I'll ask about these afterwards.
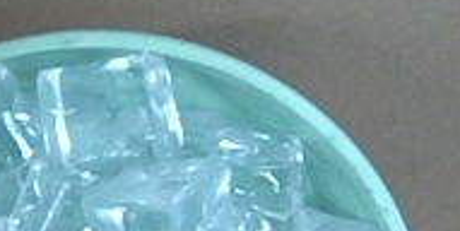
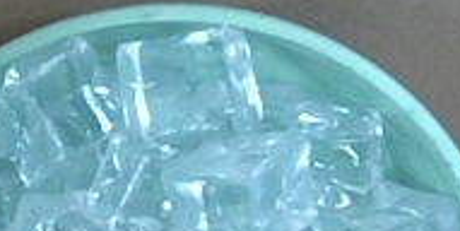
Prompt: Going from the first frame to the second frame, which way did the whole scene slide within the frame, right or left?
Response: right

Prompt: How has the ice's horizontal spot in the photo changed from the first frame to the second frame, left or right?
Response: right

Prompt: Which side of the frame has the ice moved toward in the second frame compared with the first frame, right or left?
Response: right

